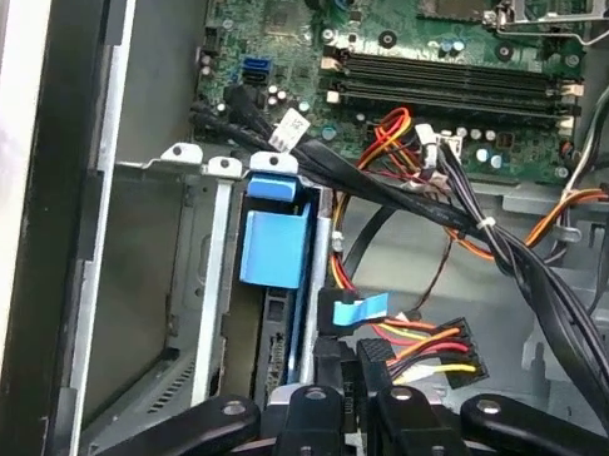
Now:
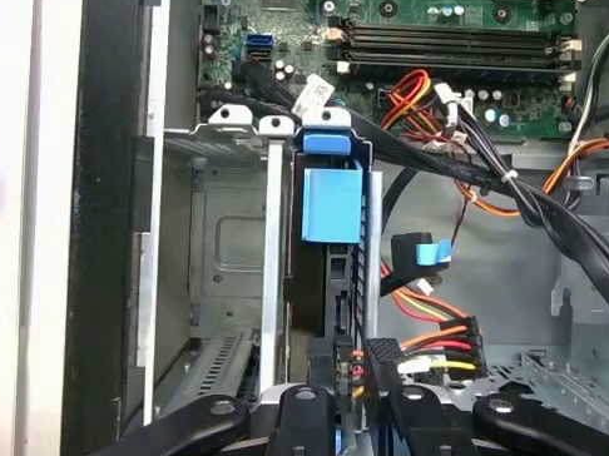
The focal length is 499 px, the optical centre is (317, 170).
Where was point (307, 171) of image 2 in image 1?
[251, 213]
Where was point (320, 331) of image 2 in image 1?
[253, 369]
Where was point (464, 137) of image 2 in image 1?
[444, 178]
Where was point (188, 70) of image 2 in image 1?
[186, 88]
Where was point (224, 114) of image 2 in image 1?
[177, 152]
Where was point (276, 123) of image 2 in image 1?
[225, 164]
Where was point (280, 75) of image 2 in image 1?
[272, 100]
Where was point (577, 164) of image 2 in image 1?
[567, 213]
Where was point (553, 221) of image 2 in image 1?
[525, 273]
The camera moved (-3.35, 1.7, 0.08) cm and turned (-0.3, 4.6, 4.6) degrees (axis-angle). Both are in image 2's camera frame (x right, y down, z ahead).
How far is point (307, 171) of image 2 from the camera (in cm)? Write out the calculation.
In image 1: (251, 213)
Lens distortion: small
With the camera's turn undone = (251, 213) rotated by (0.3, -4.6, -4.6) degrees = (213, 218)
Parallax in x = 213 − 307 = -94 px
Pixels from centre = 213 − 317 = -104 px
Depth = (focal length × move right − pixels from centre × move ahead) / parallax = (499 × (-3.35) − (-104) × 0.08) / (-94) = (-1671.65 − (-8.32)) / (-94) = -1663.33 / (-94) = 17.7 cm
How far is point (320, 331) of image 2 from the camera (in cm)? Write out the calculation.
In image 1: (253, 369)
Lens distortion: small
With the camera's turn undone = (253, 369) rotated by (0.3, -4.6, -4.6) degrees = (228, 375)
Parallax in x = 228 − 320 = -92 px
Pixels from centre = 228 − 317 = -89 px
Depth = (focal length × move right − pixels from centre × move ahead) / parallax = (499 × (-3.35) − (-89) × 0.08) / (-92) = (-1671.65 − (-7.12)) / (-92) = -1664.53 / (-92) = 18.1 cm
